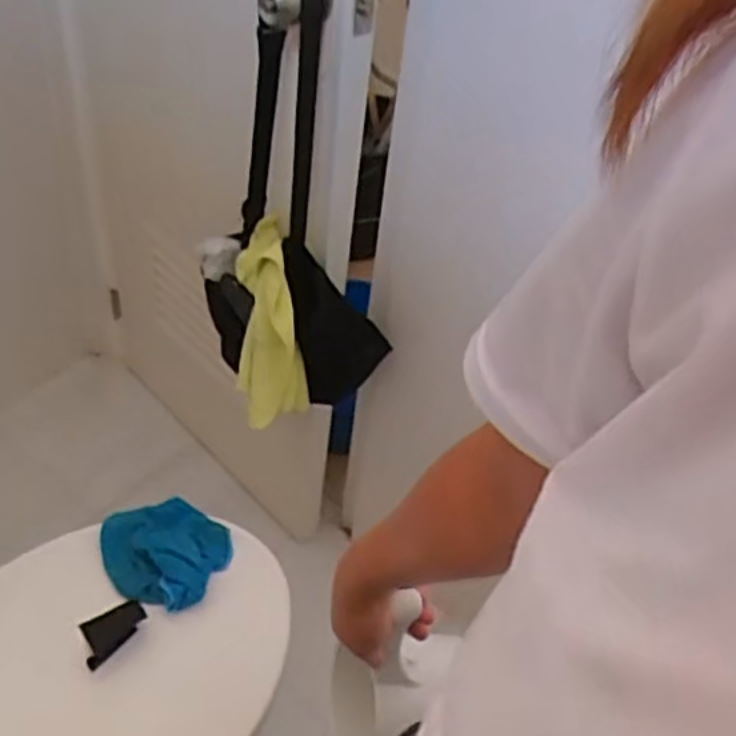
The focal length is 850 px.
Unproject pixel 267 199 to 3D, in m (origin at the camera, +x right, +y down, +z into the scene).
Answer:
(-0.135, -0.222, 1.139)

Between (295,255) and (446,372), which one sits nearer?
(295,255)

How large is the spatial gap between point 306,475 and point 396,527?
1.058m

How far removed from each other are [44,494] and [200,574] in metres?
0.651

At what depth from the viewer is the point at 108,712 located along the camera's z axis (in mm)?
825

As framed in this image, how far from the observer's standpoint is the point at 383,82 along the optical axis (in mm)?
1954

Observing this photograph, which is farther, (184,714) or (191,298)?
(191,298)

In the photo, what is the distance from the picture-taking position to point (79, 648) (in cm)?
87.8

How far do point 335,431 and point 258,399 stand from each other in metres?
0.445

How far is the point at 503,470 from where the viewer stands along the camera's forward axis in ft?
1.346

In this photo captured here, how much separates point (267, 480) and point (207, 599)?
0.653 m

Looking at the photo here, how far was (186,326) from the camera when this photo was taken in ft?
5.120

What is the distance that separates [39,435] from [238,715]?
32.45 inches

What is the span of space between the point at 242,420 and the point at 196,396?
10.4 centimetres

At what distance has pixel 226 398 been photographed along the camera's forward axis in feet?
5.129

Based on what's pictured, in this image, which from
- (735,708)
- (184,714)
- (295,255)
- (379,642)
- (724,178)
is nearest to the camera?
(735,708)

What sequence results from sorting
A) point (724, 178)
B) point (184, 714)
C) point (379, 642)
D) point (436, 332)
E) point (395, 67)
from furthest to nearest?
point (395, 67), point (436, 332), point (184, 714), point (379, 642), point (724, 178)

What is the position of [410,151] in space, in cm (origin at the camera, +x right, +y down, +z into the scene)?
(5.1, -27.6, 112.8)

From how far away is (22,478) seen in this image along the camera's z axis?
1.457m

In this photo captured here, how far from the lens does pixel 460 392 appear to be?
1362mm

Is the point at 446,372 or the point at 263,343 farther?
the point at 446,372

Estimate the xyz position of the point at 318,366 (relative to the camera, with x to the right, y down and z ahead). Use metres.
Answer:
(-0.068, -0.002, 1.131)

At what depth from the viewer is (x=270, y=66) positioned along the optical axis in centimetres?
95.8
